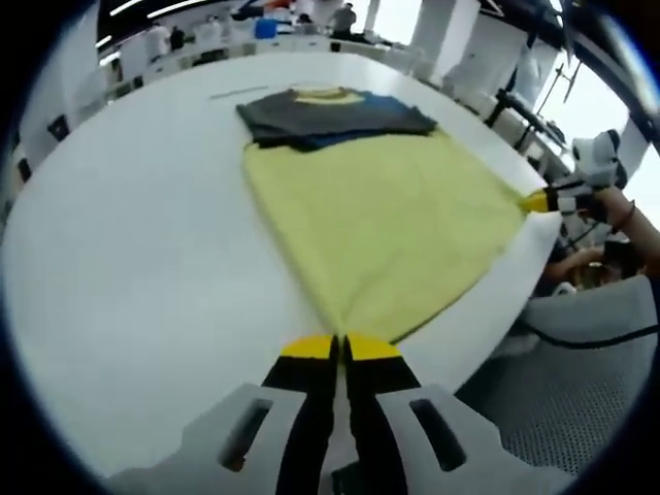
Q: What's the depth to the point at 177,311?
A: 4.8 in or so.
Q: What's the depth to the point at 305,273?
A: 6.2 in or so.
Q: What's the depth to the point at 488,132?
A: 18.4 in or so.
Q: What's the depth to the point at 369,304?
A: 5.7 in or so.
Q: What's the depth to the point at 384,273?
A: 6.3 in or so.
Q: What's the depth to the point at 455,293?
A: 6.5 in or so.
